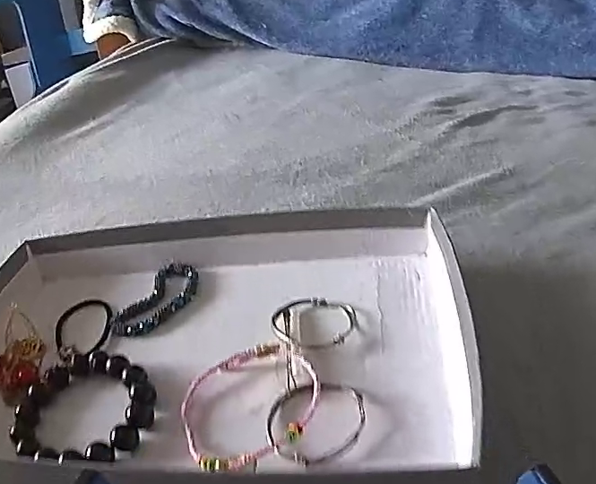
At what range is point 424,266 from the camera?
1.117ft

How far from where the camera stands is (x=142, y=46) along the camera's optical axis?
3.068ft

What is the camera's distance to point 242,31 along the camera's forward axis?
943 millimetres

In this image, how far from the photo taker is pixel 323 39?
89.9cm

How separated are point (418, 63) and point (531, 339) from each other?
0.666m

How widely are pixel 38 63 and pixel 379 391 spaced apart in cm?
191.4

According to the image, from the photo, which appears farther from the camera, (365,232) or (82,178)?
(82,178)

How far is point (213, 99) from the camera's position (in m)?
0.712

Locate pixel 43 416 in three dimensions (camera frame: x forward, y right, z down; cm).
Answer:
(27.0, -14.1, 9.1)

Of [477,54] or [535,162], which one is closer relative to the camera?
[535,162]

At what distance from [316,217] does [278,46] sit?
26.63 inches

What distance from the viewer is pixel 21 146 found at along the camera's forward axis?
2.075ft

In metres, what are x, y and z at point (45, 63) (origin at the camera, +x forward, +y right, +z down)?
(1.771, -0.896, -0.671)

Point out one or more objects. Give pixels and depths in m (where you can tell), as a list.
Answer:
- pink cord bracelet [228, 416]
- white floor [414, 378]: 0.264 m
- black bead bracelet [84, 411]

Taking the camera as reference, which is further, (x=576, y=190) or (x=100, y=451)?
(x=576, y=190)

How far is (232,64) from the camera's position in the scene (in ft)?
2.899

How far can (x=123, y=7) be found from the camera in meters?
0.951

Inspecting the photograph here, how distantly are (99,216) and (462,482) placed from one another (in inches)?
15.43
